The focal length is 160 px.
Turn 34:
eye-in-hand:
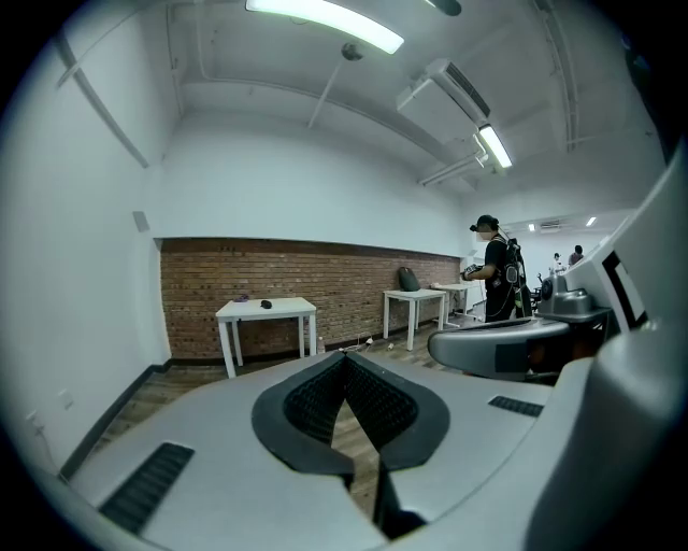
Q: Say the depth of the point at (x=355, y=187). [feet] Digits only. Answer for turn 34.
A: 6.9
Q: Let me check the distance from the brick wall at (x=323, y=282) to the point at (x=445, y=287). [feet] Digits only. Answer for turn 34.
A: 7.6
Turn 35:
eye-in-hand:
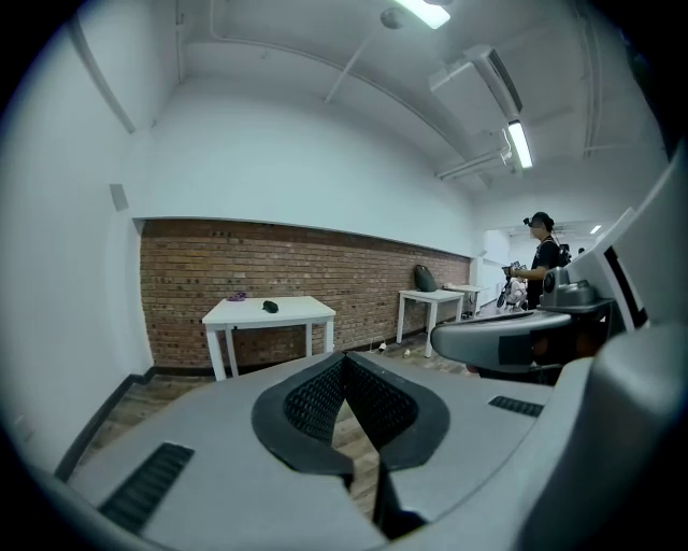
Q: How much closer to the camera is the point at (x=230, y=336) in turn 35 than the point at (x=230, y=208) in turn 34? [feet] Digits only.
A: 0.6
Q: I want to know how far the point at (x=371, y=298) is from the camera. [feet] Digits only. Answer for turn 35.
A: 6.5
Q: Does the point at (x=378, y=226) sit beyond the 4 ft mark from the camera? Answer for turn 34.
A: Yes.
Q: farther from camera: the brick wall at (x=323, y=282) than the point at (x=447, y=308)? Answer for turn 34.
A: No.
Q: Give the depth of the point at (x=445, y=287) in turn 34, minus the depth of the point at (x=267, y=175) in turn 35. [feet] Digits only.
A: 5.0
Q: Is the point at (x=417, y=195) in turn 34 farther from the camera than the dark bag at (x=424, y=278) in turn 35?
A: Yes.
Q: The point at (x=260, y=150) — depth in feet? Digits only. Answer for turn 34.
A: 5.0
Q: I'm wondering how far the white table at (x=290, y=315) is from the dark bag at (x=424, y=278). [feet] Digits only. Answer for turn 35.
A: 6.4
